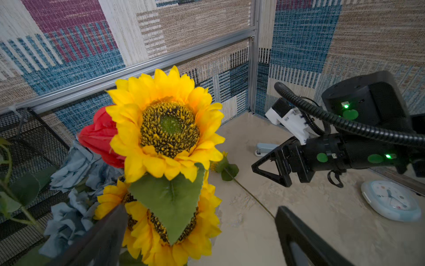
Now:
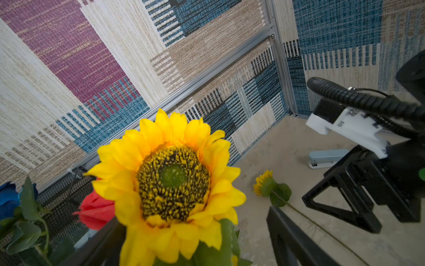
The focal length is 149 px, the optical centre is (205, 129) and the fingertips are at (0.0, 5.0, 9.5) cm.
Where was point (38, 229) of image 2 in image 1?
[0, 156]
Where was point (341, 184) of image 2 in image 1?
[277, 156]
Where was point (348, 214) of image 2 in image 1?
[275, 176]
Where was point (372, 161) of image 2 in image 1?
[296, 145]
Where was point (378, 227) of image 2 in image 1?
[289, 184]
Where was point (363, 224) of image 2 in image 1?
[282, 181]
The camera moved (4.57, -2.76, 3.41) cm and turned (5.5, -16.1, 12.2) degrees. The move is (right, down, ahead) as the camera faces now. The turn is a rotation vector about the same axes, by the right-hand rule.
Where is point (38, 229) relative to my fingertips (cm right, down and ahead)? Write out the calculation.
In image 1: (0, 156)
Lens distortion: small
With the camera's turn undone = (0, 156) rotated by (-5.5, 16.1, -12.2) degrees = (94, 192)
Disparity in x = 94 - 38 = 56 px
Pixels from centre = 94 - 205 = -111 px
Depth = (focal length · move right - pixels from centre · move ahead) / disparity = (149 · 4.57 - (-111) · 3.41) / 56 = (680.93 - (-378.51)) / 56 = 1059.44 / 56 = 18.9 cm
Right of the camera ≈ -21.4 cm
Down from the camera ≈ 12.0 cm
From the fingertips = (right, down, depth) - fingertips = (-21.4, 12.0, 18.9) - (0.0, 5.0, 9.5) = (-21.4, 7.0, 9.4) cm
Between the fingers? no
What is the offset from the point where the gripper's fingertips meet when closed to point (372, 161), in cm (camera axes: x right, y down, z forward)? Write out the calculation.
In image 1: (296, 145)
Lens distortion: small
With the camera's turn undone = (296, 145) rotated by (-5.5, 16.1, -12.2) degrees = (373, 135)
Disparity in y = 135 - 161 = -26 px
Pixels from centre = 135 - 129 = 6 px
Depth = (focal length · move down - pixels from centre · move ahead) / disparity = (149 · (-2.76) - 6 · 3.41) / (-26) = (-411.24 - 20.46) / (-26) = -431.7 / (-26) = 16.6 cm
Right of the camera ≈ 18.7 cm
Down from the camera ≈ 3.4 cm
From the fingertips = (right, down, depth) - fingertips = (18.7, 3.4, 16.6) - (0.0, 5.0, 9.5) = (18.7, -1.6, 7.1) cm
Between the fingers? no
